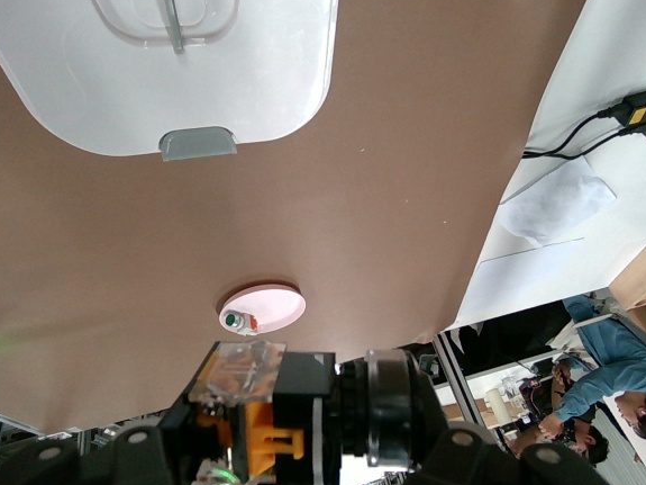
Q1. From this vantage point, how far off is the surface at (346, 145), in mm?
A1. 629 millimetres

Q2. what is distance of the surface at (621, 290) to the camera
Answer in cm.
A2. 132.0 centimetres

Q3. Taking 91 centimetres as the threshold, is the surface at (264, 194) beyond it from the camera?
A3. No

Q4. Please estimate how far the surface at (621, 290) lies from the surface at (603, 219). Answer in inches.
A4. 18.1 inches

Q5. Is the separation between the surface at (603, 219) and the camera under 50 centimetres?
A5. No

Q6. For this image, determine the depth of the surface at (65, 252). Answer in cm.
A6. 66.4 centimetres

